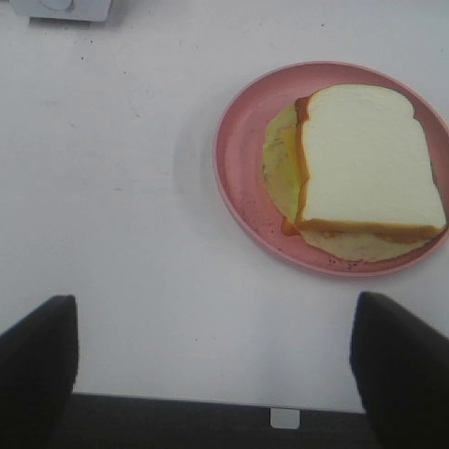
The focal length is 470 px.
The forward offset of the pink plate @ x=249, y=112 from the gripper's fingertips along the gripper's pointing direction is 333 millimeters.
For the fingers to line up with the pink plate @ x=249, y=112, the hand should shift 39 millimeters to the right.
